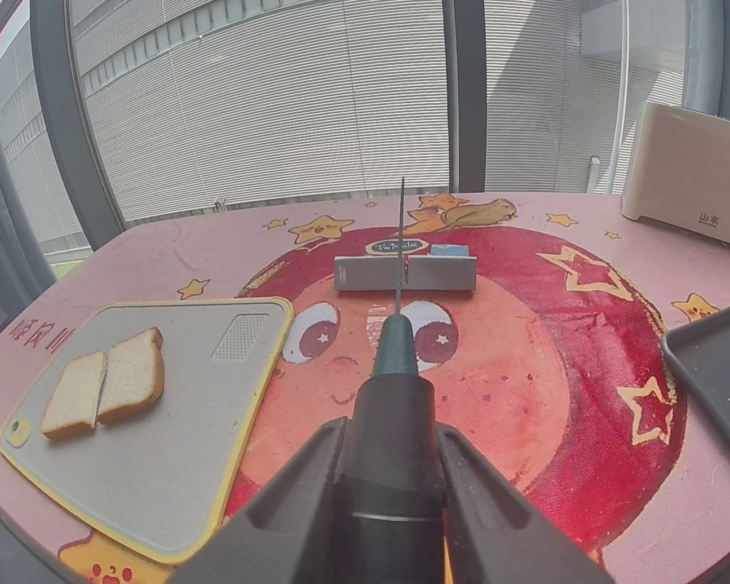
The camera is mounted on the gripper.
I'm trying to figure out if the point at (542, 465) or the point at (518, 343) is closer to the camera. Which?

The point at (542, 465).

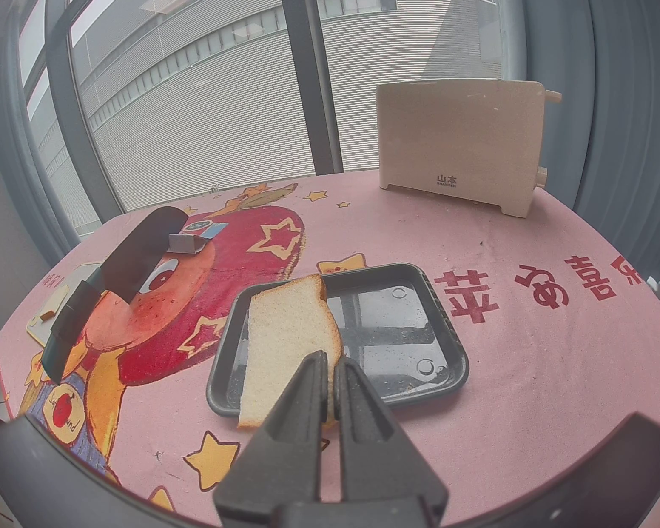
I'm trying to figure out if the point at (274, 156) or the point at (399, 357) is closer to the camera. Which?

The point at (399, 357).

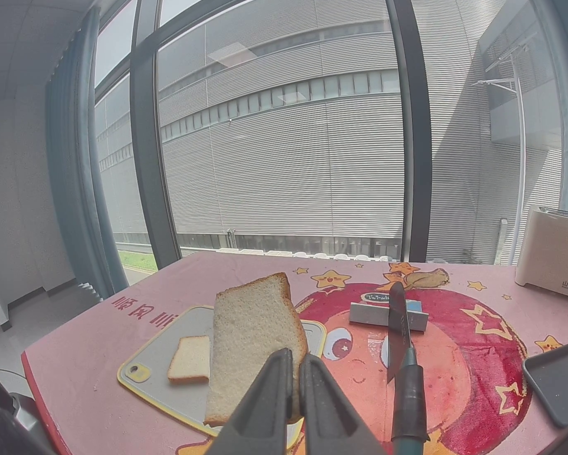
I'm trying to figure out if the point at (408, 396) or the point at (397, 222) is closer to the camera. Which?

The point at (408, 396).

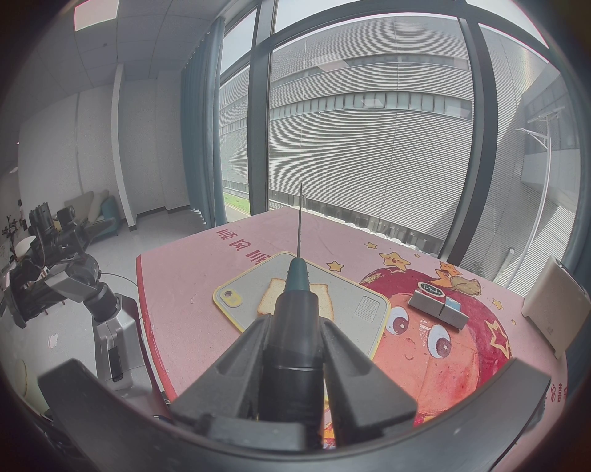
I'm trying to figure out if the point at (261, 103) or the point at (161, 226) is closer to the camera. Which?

The point at (261, 103).

